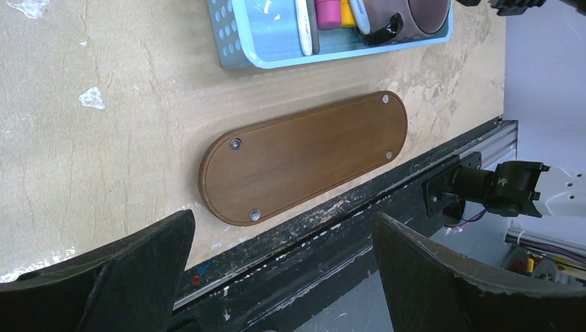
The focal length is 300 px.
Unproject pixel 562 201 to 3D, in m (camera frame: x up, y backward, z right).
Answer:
(-0.048, -0.412, 0.372)

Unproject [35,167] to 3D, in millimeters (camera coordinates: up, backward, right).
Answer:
(0, -225, -199)

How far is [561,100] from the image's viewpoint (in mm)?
635

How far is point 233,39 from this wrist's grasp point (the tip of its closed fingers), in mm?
172

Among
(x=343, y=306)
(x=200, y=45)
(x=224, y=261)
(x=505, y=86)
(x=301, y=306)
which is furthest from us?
(x=505, y=86)

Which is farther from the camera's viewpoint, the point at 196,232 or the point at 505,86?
the point at 505,86

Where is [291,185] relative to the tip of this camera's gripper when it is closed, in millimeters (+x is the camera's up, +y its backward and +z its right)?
(5, -185, 1)

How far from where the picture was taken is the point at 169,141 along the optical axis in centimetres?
27.7

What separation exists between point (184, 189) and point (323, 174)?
0.515 ft

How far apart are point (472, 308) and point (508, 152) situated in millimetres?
818

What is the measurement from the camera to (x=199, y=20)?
277 mm

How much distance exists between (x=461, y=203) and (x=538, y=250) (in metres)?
0.347

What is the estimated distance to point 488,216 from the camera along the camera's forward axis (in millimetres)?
698

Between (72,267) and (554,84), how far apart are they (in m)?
0.853

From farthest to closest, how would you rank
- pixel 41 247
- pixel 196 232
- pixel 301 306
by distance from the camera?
pixel 301 306 → pixel 196 232 → pixel 41 247

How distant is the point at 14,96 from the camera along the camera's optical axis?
213mm

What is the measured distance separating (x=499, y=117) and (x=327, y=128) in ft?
1.809

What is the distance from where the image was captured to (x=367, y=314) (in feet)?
1.578

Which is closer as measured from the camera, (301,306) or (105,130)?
(105,130)

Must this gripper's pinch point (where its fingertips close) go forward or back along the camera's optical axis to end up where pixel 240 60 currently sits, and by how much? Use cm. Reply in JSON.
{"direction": "forward", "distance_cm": 10.3}

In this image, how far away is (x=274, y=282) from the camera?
0.368m

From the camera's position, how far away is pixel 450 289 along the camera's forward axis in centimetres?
7.4

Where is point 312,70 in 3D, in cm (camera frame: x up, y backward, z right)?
(11.6, -35.8, 1.8)

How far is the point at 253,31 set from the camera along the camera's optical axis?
305 millimetres

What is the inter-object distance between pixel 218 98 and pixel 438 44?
0.400 metres

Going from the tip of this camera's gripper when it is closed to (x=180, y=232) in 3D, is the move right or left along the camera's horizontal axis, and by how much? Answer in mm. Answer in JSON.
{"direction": "left", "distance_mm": 43}
